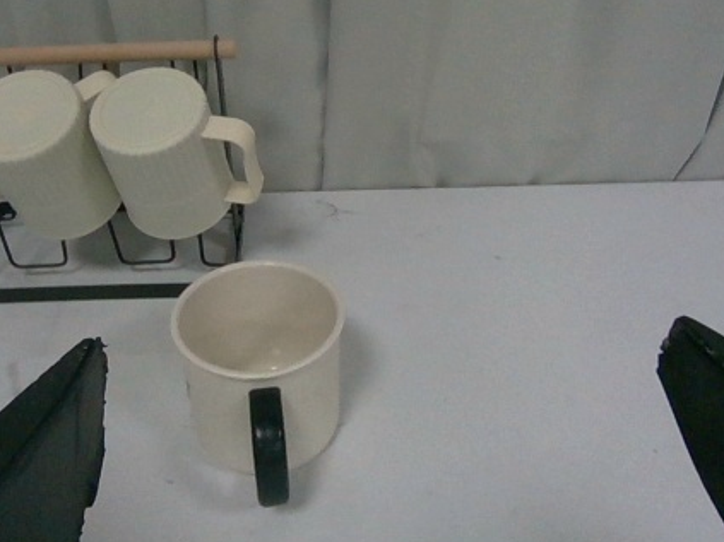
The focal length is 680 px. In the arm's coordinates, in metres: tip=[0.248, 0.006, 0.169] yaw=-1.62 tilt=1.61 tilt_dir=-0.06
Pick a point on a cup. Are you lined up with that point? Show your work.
Cup: at (255, 327)
Spot straight below the gripper: below the image
Gap right in the image ≈ -0.042 m
Gap up in the image ≈ 0.266 m
Image right, in the arm's axes = (cos(yaw), sin(yaw)) = (cos(-1.62), sin(-1.62)) = (-0.049, -0.999)
Image up, in the arm's axes = (-sin(yaw), cos(yaw)) = (0.999, -0.049)
Move = gap right × image right + gap up × image up = -0.042 × (-0.049, -0.999) + 0.266 × (0.999, -0.049) = (0.268, 0.029) m
New position = tip + move = (0.248, 0.006) + (0.268, 0.029) = (0.516, 0.035) m
Length of the move = √(0.268² + 0.029²) = 0.270 m
Lined up (within 0.02 m)? 0.270 ≥ 0.02, so no
